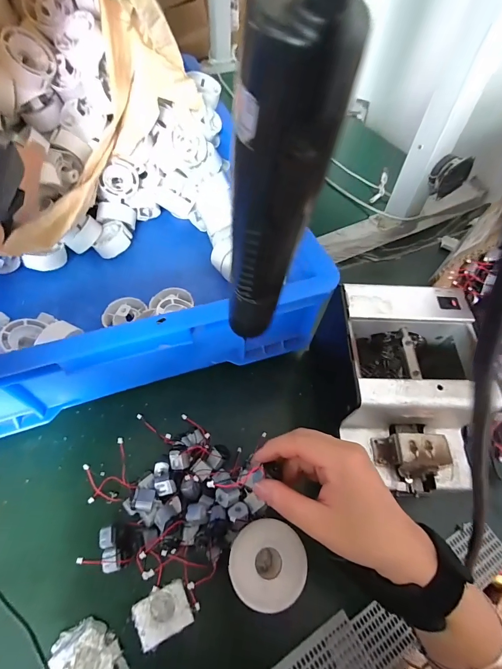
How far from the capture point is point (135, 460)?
376 mm

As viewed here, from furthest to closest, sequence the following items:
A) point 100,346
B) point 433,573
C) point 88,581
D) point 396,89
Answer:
point 396,89
point 88,581
point 100,346
point 433,573

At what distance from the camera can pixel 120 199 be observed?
19.21 inches

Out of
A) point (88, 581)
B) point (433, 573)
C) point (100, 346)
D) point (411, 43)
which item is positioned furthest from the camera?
point (411, 43)

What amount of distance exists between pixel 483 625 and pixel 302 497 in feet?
0.467

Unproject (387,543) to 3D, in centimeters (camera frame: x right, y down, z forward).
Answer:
(9.0, 13.8, 22.5)

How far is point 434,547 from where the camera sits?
226mm

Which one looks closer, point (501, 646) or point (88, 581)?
point (501, 646)

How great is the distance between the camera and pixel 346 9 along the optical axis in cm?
8.5

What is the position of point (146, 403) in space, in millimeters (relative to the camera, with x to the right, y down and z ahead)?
(-124, 82, 404)

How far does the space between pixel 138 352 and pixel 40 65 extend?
1.244 feet

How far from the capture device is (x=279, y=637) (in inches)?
13.49

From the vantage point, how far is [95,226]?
0.496 m

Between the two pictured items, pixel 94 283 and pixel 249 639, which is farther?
pixel 94 283

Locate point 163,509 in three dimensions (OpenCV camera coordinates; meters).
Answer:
(-0.086, 0.172, 0.334)

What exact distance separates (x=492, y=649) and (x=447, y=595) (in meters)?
0.048

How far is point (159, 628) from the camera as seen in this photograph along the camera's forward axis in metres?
0.302

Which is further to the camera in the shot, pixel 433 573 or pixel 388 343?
pixel 388 343

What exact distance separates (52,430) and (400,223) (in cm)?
58.0

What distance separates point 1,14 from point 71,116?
4.78 inches

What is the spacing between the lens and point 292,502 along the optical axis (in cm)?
23.3

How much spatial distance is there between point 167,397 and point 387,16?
0.846 metres

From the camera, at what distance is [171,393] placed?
1.339 feet
